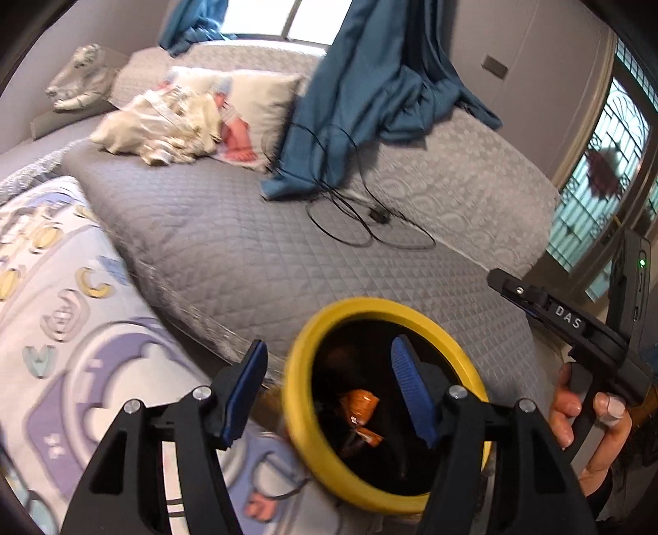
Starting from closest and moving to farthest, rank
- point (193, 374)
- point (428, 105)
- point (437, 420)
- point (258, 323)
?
point (437, 420) → point (193, 374) → point (258, 323) → point (428, 105)

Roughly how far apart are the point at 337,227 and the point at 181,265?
392mm

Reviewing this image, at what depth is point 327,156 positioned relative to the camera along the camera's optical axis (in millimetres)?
768

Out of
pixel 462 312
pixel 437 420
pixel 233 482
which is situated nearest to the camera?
pixel 437 420

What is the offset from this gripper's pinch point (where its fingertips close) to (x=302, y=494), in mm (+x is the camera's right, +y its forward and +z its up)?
(-20, 12, -132)

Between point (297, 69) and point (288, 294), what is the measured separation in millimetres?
918

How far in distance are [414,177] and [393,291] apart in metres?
0.465

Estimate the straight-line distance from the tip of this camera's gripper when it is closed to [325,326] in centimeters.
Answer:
14.1

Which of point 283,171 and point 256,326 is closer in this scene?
point 256,326

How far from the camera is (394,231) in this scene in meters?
0.755

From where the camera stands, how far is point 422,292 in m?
0.564

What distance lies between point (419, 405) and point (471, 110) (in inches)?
41.73

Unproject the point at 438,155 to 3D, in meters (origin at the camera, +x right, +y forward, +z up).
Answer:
(0.367, 0.719, 0.416)

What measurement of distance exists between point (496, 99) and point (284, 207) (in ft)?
3.576

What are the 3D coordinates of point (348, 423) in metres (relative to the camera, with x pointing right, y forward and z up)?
(0.033, 0.372, -0.238)

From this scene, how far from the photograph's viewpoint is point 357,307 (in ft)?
1.027

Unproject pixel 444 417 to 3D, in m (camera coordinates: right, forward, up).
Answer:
(0.038, 0.068, -0.045)

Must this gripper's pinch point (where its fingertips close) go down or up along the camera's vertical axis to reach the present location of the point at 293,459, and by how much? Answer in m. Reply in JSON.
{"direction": "down", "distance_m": 0.116}

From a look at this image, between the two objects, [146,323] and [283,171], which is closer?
[146,323]

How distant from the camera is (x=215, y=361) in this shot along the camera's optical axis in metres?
0.565

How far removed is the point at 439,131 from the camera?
2.286 feet

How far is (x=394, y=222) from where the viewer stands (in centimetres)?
80.8

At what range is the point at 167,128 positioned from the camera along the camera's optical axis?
23.96 inches

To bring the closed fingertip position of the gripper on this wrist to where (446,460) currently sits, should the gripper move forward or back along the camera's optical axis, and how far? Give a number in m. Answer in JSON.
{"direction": "back", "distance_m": 0.079}

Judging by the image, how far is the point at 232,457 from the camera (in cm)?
14.0

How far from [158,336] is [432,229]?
0.850 m

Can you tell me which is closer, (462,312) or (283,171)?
(462,312)
